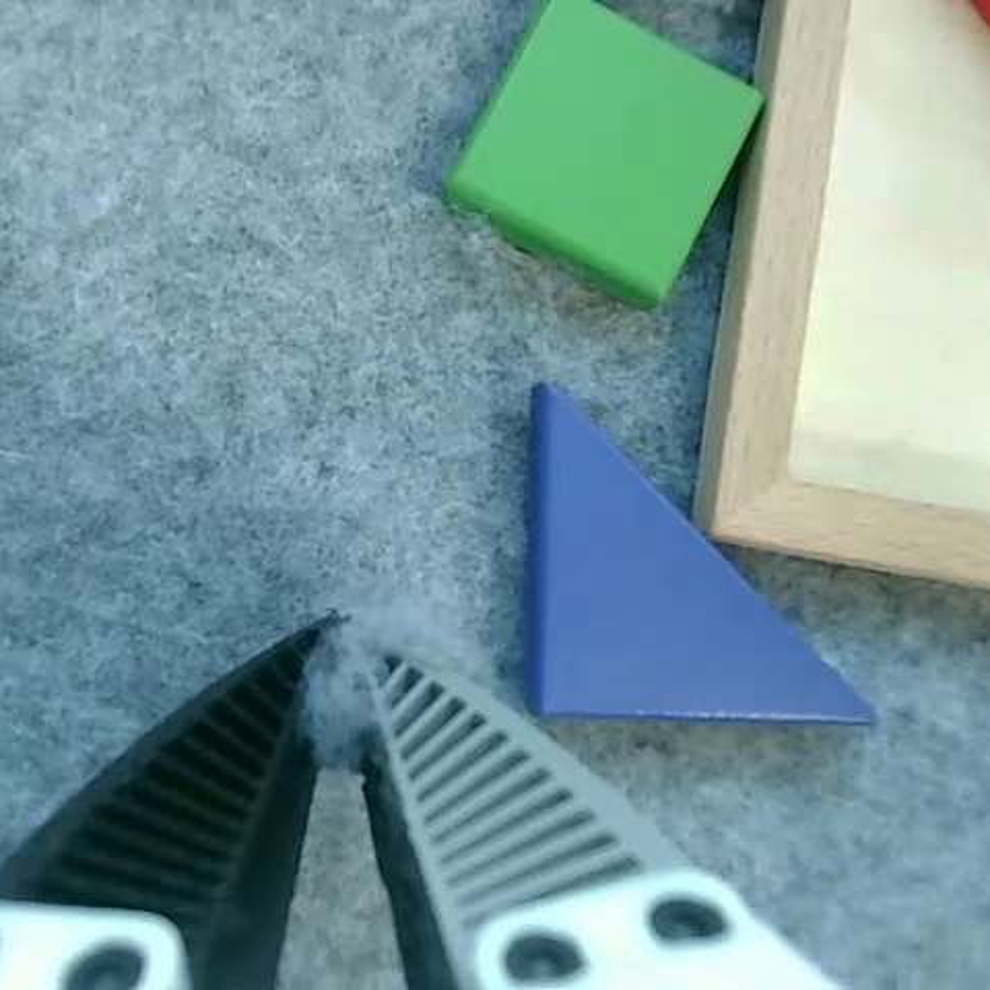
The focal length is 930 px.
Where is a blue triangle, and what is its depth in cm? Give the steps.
Location: (646, 623)
Edge pixels: (540, 713), (712, 546)
Size in pixels = sqrt((712 - 540)^2 + (713 - 546)^2) = 240 px
Real size: about 3.2 cm
Distance = focal length * real size / size in pixels = 930 * 3.2 / 240 = 12.4 cm
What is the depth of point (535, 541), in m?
0.128
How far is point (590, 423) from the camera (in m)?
0.128
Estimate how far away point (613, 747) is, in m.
0.133
